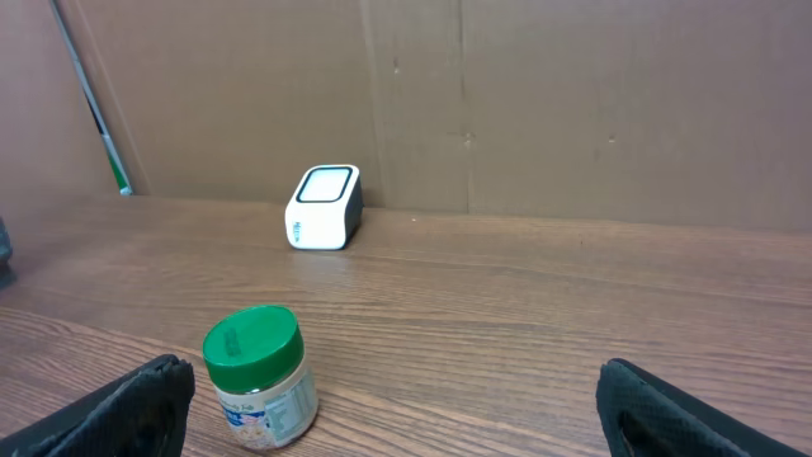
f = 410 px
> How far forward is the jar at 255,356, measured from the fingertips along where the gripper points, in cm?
13.3
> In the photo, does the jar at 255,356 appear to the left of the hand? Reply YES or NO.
YES
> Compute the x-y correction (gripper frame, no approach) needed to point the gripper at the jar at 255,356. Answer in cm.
9.5 to the left, then 11.4 down
